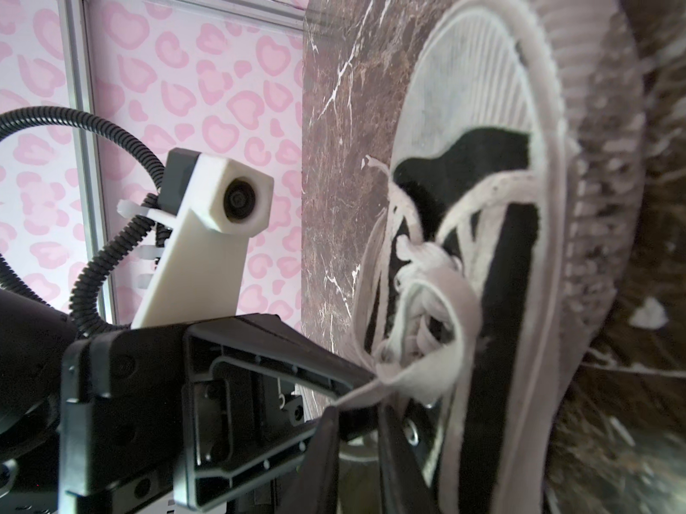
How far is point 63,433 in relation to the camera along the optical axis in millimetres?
104

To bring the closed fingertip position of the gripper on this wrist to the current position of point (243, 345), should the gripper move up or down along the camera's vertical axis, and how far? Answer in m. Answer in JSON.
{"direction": "up", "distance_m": 0.019}

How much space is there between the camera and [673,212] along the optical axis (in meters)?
0.067

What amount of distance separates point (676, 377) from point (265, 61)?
75.1 centimetres

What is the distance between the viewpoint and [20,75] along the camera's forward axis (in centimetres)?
53.3

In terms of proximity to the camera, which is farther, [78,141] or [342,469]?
[78,141]

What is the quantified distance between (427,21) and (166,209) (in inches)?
6.98

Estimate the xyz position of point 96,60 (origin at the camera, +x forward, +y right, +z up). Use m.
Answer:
(0.560, -0.454, 0.342)

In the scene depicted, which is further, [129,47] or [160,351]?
[129,47]

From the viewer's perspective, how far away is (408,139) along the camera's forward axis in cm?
11.7

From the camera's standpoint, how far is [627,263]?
7.7cm

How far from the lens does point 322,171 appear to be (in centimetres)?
43.6

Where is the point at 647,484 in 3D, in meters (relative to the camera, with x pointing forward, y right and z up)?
(0.073, 0.082, -0.058)

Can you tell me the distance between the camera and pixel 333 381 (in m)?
0.104

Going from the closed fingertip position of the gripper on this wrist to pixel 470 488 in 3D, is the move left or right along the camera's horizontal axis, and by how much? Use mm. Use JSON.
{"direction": "right", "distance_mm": 31}

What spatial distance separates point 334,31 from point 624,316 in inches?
15.96

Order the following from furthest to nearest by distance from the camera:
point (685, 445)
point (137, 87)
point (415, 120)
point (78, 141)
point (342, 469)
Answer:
point (137, 87) > point (78, 141) > point (342, 469) > point (415, 120) > point (685, 445)

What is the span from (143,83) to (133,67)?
28mm

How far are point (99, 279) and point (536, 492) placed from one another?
206mm

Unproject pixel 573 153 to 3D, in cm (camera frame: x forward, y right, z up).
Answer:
(6.4, 5.3, 2.2)

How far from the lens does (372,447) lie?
0.102 meters

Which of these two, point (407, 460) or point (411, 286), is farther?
point (411, 286)

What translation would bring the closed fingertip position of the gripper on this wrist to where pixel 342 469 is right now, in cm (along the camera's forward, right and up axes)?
(4.4, -0.4, -4.5)

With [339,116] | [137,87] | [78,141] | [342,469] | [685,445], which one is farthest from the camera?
[137,87]

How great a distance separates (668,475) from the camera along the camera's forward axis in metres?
0.069

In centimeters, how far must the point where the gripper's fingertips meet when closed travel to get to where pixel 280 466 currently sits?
3.6

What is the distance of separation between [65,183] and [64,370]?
657 millimetres
